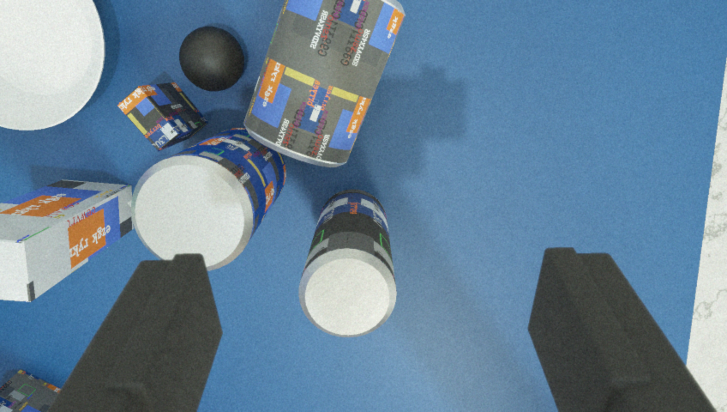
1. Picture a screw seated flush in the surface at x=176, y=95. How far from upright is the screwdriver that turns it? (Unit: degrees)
90 deg
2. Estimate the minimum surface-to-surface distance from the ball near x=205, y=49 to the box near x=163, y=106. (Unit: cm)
1.6 cm
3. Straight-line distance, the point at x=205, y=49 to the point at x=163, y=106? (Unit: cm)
4.5 cm
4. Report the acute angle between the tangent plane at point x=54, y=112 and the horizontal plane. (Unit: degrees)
51 deg
